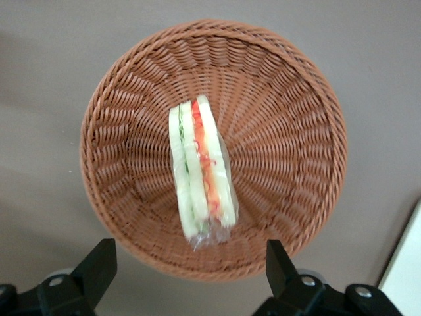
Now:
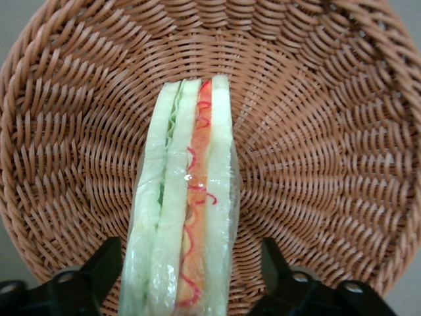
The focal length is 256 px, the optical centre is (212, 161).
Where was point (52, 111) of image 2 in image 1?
[109, 144]
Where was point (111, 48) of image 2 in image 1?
[133, 97]
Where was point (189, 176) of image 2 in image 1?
[198, 154]
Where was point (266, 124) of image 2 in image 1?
[237, 116]
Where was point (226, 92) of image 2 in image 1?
[207, 104]
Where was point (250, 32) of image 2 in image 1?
[212, 64]
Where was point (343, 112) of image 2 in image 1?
[281, 96]
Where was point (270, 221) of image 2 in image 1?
[258, 176]
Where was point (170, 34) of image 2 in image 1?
[165, 79]
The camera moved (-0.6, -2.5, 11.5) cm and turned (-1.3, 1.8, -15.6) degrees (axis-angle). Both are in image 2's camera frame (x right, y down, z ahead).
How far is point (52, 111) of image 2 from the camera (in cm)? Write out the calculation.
In image 1: (109, 144)
Lens distortion: small
Corrected for the turn = (109, 144) rotated by (1.3, -1.8, 15.6) degrees = (109, 109)
Shift in x = 109 - 52 = 57 px
Pixels from centre = 109 - 212 = -103 px
Depth = (focal length * move right - pixels from centre * move ahead) / shift = (256 * (-0.6) - (-103) * 11.5) / 57 = (-153.6 - (-1184.5)) / 57 = 1030.9 / 57 = 18.1 cm
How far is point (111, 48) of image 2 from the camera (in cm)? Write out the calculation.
In image 1: (133, 97)
Lens distortion: small
Corrected for the turn = (133, 97) rotated by (1.3, -1.8, 15.6) degrees = (145, 70)
Shift in x = 145 - 111 = 34 px
Pixels from centre = 145 - 212 = -67 px
Depth = (focal length * move right - pixels from centre * move ahead) / shift = (256 * (-0.6) - (-67) * 11.5) / 34 = (-153.6 - (-770.5)) / 34 = 616.9 / 34 = 18.1 cm
